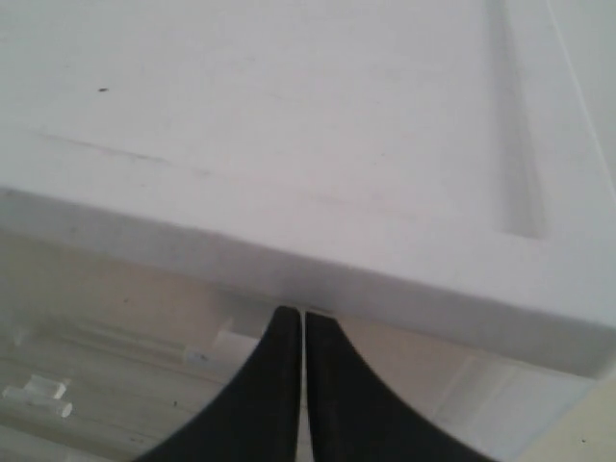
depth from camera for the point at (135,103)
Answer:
about 14.4 centimeters
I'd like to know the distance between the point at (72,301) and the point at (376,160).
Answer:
about 10.7 centimeters
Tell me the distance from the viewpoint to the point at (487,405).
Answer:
about 14.4 centimeters
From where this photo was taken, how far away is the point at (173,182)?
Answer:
about 11.2 centimeters
